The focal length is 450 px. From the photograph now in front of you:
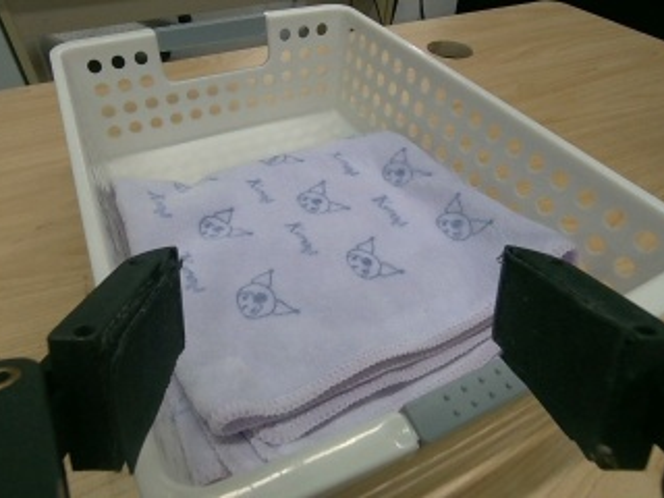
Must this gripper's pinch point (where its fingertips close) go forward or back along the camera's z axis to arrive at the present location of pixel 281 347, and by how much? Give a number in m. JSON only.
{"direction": "forward", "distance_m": 0.076}

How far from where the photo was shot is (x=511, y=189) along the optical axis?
0.812 ft

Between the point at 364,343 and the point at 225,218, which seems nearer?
the point at 364,343

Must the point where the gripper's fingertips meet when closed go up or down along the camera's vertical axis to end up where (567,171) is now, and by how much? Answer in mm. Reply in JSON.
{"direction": "up", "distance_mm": 43}

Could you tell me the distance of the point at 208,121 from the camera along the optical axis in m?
0.335

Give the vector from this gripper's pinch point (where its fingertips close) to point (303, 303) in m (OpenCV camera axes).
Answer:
(-0.013, 0.018, 0.094)

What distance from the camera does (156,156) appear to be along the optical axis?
1.052ft

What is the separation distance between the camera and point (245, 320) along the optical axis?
0.645 feet

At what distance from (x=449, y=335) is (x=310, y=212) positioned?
10.0 centimetres

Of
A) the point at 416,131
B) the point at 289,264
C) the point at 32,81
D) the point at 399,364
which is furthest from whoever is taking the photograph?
the point at 32,81

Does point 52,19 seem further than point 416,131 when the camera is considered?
Yes

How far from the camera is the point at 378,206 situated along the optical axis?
26.1cm

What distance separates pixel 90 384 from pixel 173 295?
0.030 metres

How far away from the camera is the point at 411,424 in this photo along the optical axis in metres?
0.116

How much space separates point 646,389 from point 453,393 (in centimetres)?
5.6

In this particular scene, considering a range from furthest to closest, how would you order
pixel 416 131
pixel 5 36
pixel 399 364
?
pixel 5 36, pixel 416 131, pixel 399 364

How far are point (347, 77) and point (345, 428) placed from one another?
0.894ft

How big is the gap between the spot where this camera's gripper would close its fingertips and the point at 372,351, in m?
0.084

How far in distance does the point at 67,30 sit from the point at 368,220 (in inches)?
50.03

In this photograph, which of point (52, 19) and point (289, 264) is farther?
point (52, 19)

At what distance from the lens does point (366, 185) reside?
0.895ft

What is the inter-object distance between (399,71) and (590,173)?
0.473 ft

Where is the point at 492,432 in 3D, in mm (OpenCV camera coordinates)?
(70, 81, 203)

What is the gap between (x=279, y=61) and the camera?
33.6 centimetres

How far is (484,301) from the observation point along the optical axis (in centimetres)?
21.4

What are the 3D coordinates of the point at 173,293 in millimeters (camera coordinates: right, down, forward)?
(-33, 9, 90)

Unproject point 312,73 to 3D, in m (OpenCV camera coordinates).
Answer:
(-0.016, -0.138, 0.355)
